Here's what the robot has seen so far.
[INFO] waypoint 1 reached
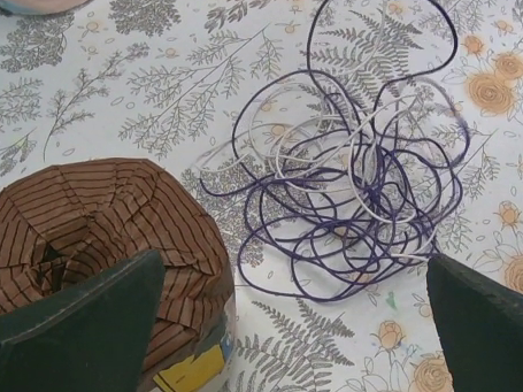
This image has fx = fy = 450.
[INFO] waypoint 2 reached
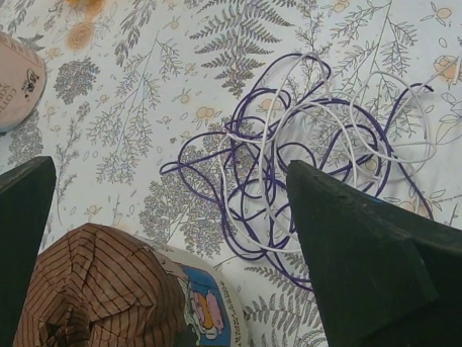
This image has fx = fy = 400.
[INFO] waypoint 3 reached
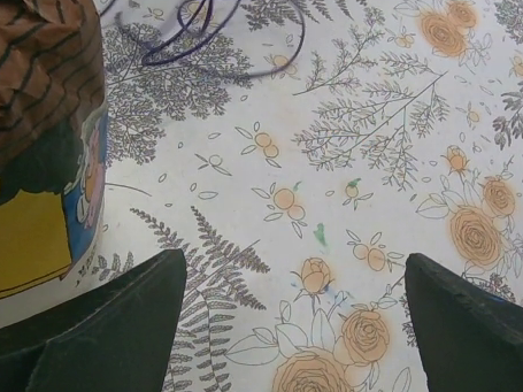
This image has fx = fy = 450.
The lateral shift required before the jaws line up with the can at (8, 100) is 2 inches to the left.
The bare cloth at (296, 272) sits 3 inches from the gripper's fingertips.
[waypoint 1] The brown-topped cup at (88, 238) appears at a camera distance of 7 inches.
